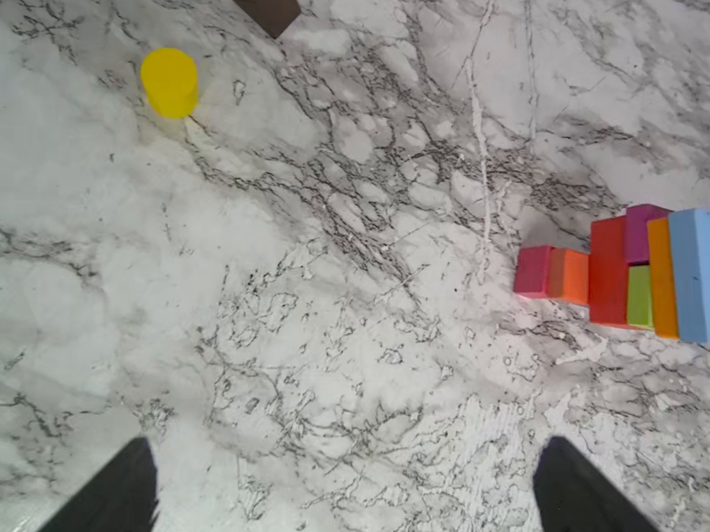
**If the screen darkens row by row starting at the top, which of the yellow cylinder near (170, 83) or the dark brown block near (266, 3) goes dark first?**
The dark brown block

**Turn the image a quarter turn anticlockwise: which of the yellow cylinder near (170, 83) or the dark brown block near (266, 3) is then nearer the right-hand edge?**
The yellow cylinder

